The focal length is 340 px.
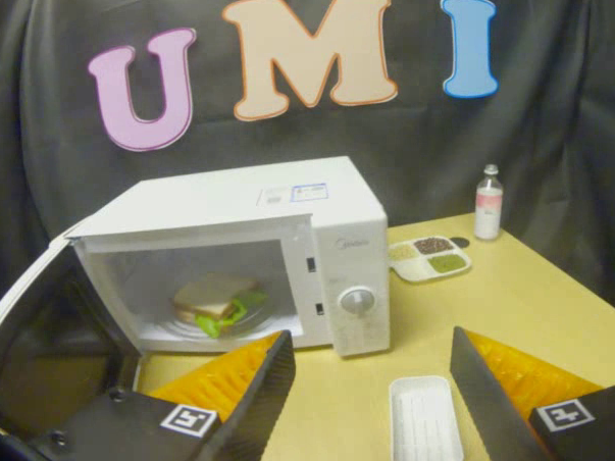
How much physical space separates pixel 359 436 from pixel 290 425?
86 millimetres

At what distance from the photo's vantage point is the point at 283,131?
2.212 ft

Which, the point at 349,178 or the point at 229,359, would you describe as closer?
the point at 229,359

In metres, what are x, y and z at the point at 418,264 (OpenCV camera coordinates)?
(0.217, 0.080, 0.621)

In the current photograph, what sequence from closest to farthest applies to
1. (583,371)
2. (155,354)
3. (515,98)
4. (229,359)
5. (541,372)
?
(541,372) < (229,359) < (583,371) < (155,354) < (515,98)

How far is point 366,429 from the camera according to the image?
320 millimetres

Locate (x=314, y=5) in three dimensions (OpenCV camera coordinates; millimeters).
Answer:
(-13, -523, 530)

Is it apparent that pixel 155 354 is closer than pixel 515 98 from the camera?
Yes

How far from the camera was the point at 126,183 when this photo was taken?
0.721 m

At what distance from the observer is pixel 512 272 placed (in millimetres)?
542

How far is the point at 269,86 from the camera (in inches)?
24.43

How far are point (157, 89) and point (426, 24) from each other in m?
0.625

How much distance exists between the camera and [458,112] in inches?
26.16

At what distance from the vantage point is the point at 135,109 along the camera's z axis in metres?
0.638

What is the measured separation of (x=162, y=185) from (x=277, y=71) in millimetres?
347

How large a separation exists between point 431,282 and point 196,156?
58.2 cm

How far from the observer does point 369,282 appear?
0.365 meters
